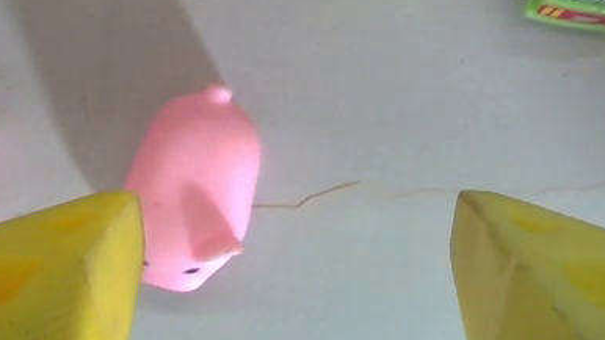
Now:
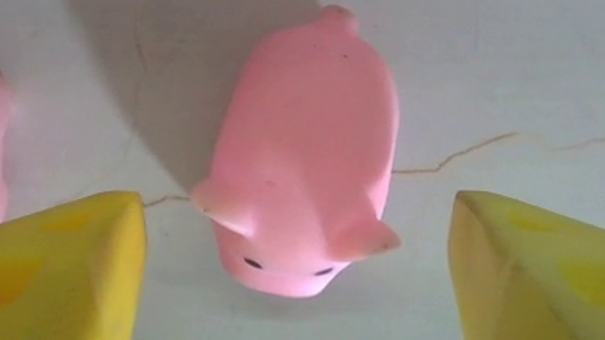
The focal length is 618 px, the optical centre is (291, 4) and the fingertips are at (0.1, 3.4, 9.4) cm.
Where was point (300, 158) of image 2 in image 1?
[179, 187]
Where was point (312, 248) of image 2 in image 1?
[183, 252]
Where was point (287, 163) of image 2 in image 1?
[170, 190]
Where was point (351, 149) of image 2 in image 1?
[216, 183]
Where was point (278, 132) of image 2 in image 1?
[166, 168]
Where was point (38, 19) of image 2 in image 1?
[12, 76]
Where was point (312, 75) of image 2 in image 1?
[194, 130]
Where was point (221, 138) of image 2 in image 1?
[130, 171]
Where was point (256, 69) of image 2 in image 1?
[159, 123]
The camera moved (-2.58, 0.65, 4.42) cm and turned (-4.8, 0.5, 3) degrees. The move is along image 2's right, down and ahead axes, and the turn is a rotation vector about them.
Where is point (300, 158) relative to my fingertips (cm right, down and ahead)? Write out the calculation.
In image 1: (179, 187)
Lens distortion: small
Corrected for the turn = (179, 187) rotated by (4.8, -0.5, -3) degrees = (184, 138)
Shift in x = 184 − 300 = -116 px
Pixels from centre = 184 − 291 = -107 px
Depth = (focal length × move right − pixels from centre × move ahead) / shift = (618 × (-2.58) − (-107) × 4.42) / (-116) = (-1594.44 − (-472.94)) / (-116) = -1121.5 / (-116) = 9.7 cm
Right of the camera = (x − centre x) × depth / focal length = (300 − 291) × 9.7 / 618 = 0.1 cm
Down from the camera = (y − centre y) × depth / focal length = (158 − 4) × 9.7 / 618 = 2.4 cm
Offset = (right, down, depth) − fingertips = (0.1, 2.4, 9.7) − (0.1, 3.4, 9.4) = (0.0, -1.0, 0.3) cm
Between the fingers? maybe
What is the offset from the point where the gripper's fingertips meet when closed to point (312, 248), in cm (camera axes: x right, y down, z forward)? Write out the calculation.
In image 1: (183, 252)
Lens distortion: small
Corrected for the turn = (183, 252) rotated by (4.8, -0.5, -3) degrees = (192, 199)
Shift in x = 192 − 312 = -120 px
Pixels from centre = 192 − 291 = -99 px
Depth = (focal length × move right − pixels from centre × move ahead) / shift = (618 × (-2.58) − (-99) × 4.42) / (-120) = (-1594.44 − (-437.58)) / (-120) = -1156.86 / (-120) = 9.6 cm
Right of the camera = (x − centre x) × depth / focal length = (312 − 291) × 9.6 / 618 = 0.3 cm
Down from the camera = (y − centre y) × depth / focal length = (248 − 4) × 9.6 / 618 = 3.8 cm
Offset = (right, down, depth) − fingertips = (0.3, 3.8, 9.6) − (0.1, 3.4, 9.4) = (0.2, 0.4, 0.2) cm
Between the fingers? yes
